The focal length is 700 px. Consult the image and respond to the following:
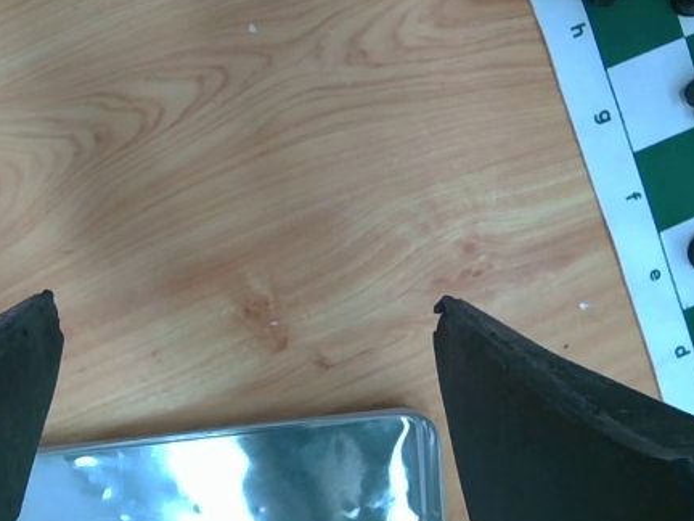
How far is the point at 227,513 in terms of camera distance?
29.7cm

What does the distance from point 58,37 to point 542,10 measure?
7.65 inches

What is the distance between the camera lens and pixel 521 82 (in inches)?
11.64

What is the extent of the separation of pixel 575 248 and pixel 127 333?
19.3 cm

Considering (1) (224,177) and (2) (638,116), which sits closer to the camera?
(1) (224,177)

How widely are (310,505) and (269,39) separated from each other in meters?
0.196

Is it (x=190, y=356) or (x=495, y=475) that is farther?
(x=190, y=356)

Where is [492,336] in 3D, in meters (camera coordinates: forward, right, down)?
(0.123, 0.024, 0.013)

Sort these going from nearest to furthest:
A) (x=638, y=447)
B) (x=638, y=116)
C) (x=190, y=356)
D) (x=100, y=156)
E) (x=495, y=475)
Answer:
1. (x=638, y=447)
2. (x=495, y=475)
3. (x=100, y=156)
4. (x=190, y=356)
5. (x=638, y=116)

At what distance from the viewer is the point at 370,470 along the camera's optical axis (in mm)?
306

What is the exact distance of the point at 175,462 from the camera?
0.288 m

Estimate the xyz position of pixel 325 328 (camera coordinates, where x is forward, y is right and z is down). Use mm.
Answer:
(296, -10, 29)

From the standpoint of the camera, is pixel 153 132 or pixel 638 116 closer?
pixel 153 132

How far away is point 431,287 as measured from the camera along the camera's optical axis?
0.302 metres

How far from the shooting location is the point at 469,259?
0.304 meters

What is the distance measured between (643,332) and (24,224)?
10.53 inches

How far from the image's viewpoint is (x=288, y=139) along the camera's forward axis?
279mm

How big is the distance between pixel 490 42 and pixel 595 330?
13.3 centimetres

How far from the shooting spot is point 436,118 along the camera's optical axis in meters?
0.290

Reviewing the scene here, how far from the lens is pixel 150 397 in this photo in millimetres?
285

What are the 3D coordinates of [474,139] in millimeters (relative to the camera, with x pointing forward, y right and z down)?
(295, 52, -50)

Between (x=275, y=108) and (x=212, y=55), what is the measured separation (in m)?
0.032

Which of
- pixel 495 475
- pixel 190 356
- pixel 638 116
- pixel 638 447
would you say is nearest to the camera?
pixel 638 447
